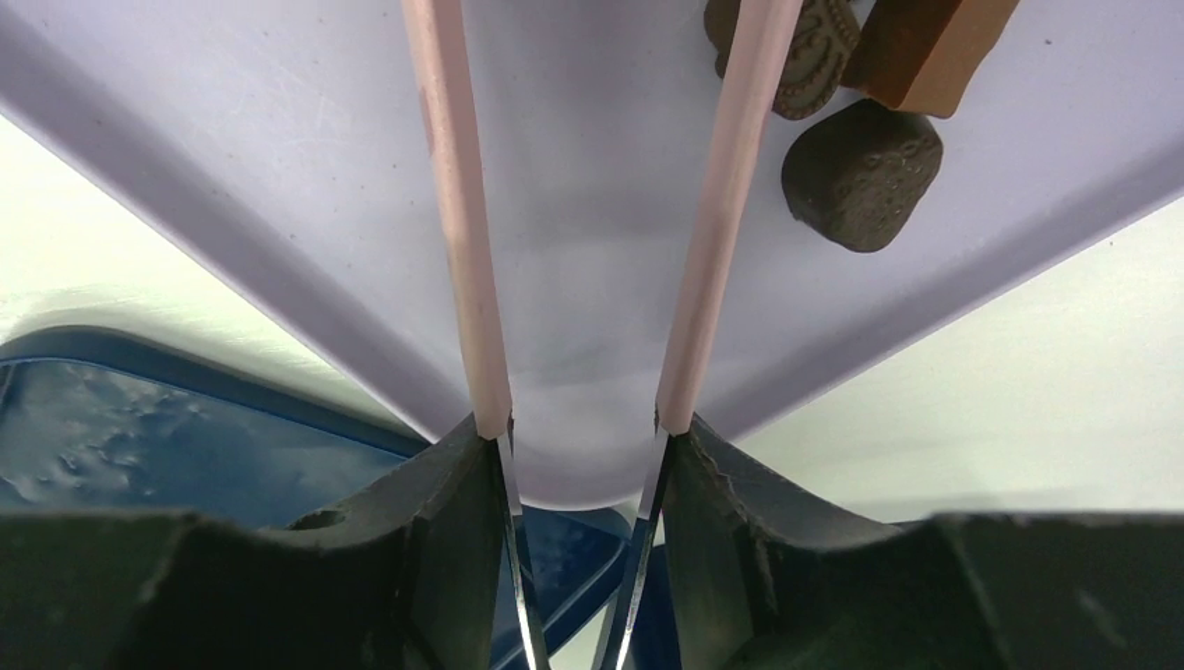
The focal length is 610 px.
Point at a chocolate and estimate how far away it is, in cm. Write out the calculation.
Pixel: (860, 166)
Edges: (806, 133), (917, 204)
Span in pixels = sqrt((917 - 806)^2 + (204 - 133)^2) = 132 px
True span ≈ 2.8 cm
Distance = focal length * true span / span in pixels = 610 * 2.8 / 132 = 12.9 cm
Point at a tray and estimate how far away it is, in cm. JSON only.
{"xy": [228, 108], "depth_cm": 10.9}
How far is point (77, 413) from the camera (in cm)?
14.2
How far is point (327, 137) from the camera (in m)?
0.115
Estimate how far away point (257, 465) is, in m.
0.162
